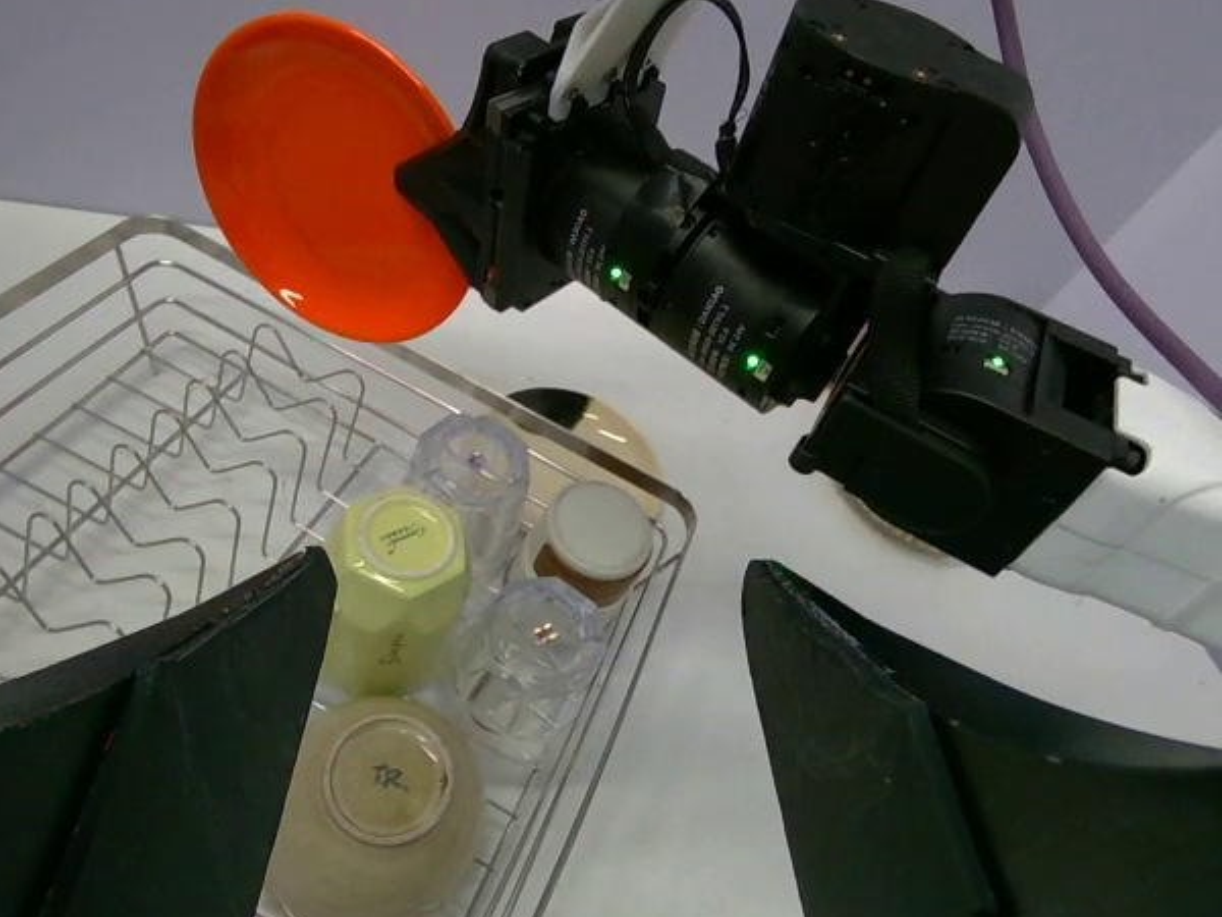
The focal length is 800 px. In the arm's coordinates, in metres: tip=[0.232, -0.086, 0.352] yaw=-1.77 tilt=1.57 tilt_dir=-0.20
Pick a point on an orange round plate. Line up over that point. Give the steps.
Orange round plate: pixel (310, 115)
Where the gripper would land: (367, 887)
Offset right in the image ≈ -0.094 m
Offset up in the image ≈ 0.273 m
Image right, in the arm's axes = (cos(yaw), sin(yaw)) = (cos(-1.77), sin(-1.77)) = (-0.198, -0.980)
Image up, in the arm's axes = (-sin(yaw), cos(yaw)) = (0.980, -0.198)
Move = offset right × image right + offset up × image up = -0.094 × (-0.198, -0.980) + 0.273 × (0.980, -0.198) = (0.286, 0.038) m
Goal = tip + move = (0.232, -0.086) + (0.286, 0.038) = (0.518, -0.048) m
Distance to move = √(0.286² + 0.038²) = 0.289 m
Lined up before moving (within 0.02 m)? 0.289 ≥ 0.02, so no
